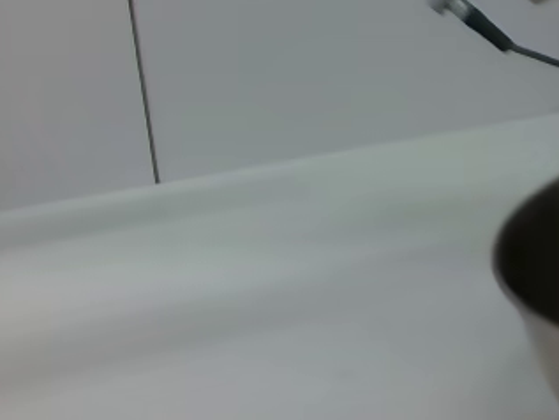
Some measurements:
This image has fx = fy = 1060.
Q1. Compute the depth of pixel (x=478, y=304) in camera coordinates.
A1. about 57.0 cm

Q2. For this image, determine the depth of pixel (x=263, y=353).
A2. about 54.0 cm

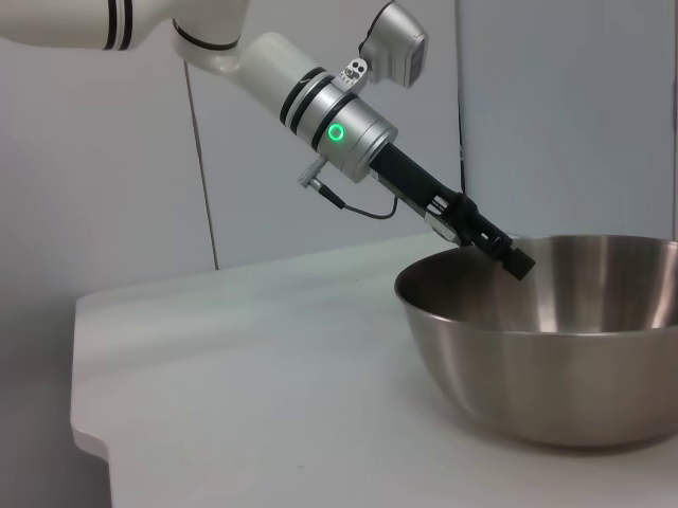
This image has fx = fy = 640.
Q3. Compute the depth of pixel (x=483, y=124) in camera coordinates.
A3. about 94.7 cm

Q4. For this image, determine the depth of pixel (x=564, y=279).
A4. about 49.6 cm

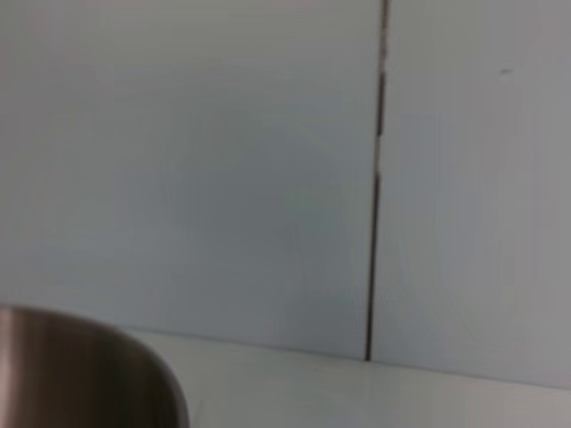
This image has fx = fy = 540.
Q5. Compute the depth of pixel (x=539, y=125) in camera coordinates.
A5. about 32.6 cm

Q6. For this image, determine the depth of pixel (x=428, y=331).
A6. about 38.0 cm

